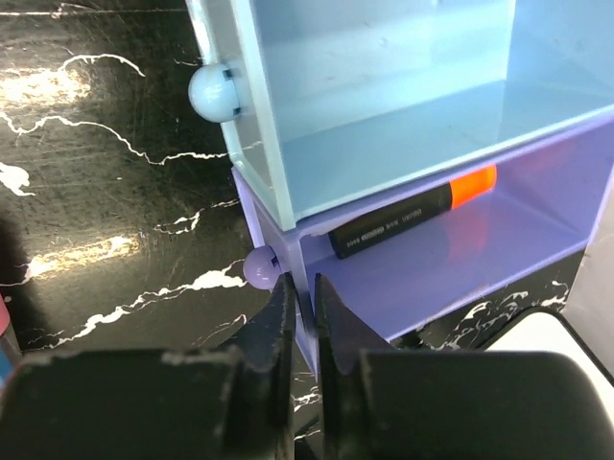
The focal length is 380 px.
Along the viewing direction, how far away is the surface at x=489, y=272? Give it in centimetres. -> 18.3 centimetres.
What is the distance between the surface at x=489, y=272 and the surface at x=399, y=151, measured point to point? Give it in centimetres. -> 8.2 centimetres.
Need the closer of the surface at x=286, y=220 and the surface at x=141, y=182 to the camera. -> The surface at x=286, y=220.
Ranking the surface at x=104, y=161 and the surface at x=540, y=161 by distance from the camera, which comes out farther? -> The surface at x=540, y=161.
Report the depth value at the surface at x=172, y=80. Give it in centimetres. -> 15.3 centimetres.
